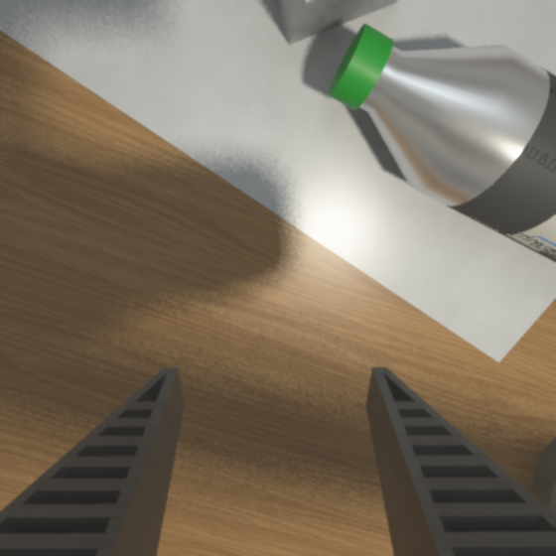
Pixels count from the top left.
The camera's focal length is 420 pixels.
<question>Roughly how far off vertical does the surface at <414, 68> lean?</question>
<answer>54°</answer>
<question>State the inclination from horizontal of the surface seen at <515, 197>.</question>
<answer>37°</answer>
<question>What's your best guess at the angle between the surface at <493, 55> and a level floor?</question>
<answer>56°</answer>
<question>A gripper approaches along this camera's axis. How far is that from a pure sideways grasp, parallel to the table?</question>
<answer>73°</answer>
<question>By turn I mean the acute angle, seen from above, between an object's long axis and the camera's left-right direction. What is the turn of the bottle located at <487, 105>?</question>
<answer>26°</answer>
